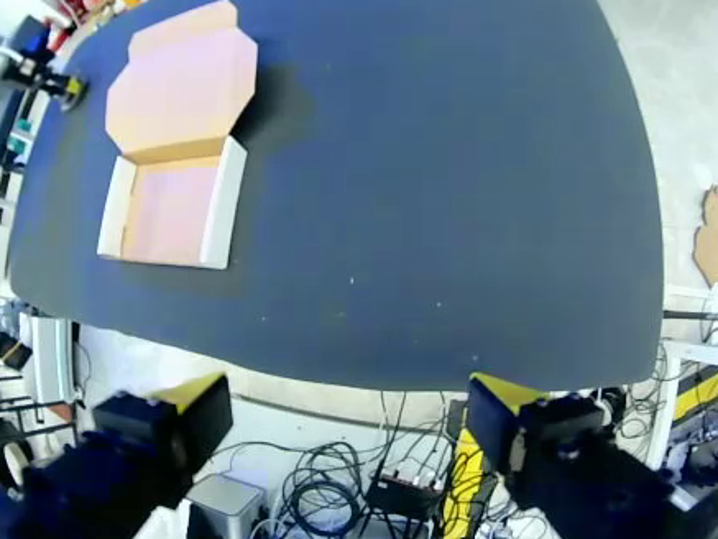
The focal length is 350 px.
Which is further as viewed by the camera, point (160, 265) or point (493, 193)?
point (160, 265)

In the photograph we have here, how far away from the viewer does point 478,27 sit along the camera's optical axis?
0.338m

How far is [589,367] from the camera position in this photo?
283 millimetres

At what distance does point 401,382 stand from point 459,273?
117mm

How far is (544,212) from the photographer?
306 mm

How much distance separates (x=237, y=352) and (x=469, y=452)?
899mm

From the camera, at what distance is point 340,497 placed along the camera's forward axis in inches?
36.18

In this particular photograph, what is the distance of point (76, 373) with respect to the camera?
4.432 ft

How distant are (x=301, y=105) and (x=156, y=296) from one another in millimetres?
299

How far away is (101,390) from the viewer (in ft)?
4.281

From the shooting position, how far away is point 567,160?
305mm

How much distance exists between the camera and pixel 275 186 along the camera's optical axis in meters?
0.364

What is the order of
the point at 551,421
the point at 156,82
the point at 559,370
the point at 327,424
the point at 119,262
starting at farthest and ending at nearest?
the point at 327,424 > the point at 119,262 > the point at 156,82 > the point at 559,370 > the point at 551,421

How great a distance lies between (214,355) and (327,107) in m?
0.313

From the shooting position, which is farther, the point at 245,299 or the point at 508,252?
the point at 245,299

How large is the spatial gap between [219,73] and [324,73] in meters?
0.128

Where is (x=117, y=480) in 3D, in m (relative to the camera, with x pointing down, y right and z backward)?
(0.043, -0.047, -0.046)

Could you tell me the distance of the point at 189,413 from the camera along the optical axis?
8.0cm

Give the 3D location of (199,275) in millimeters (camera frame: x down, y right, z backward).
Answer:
(9, -186, -373)

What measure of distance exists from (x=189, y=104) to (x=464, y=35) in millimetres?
346

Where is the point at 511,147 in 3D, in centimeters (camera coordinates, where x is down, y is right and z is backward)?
(-12.5, 16.1, -31.8)

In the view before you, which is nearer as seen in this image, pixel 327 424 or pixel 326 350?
pixel 326 350

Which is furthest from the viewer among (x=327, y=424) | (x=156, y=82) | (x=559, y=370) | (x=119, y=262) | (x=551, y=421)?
(x=327, y=424)
